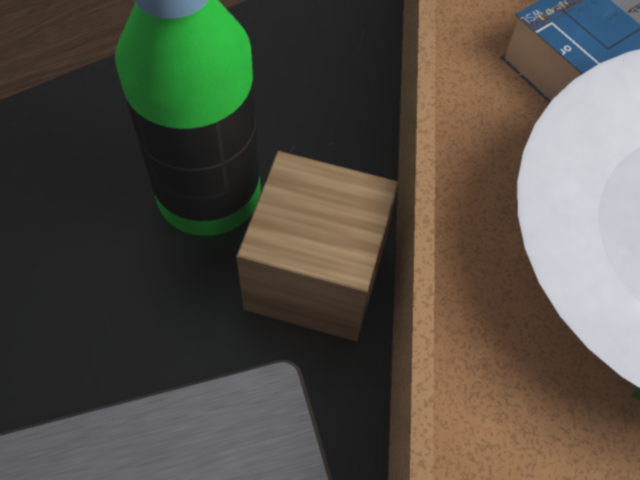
The camera is separated from point (154, 103) by 30.7 centimetres.
Of the cube at (315, 244) and point (533, 283), the one with the larger depth is point (533, 283).
Point (168, 409) has a depth from the camera of 34.1 centimetres.
Point (387, 254) lies at roughly 39.7 centimetres from the camera.
In the real scene, the cube at (315, 244) and point (387, 254) are separated by 7.5 centimetres, point to point.
From the viewpoint of this photo, point (64, 99) is 43.9 centimetres away.
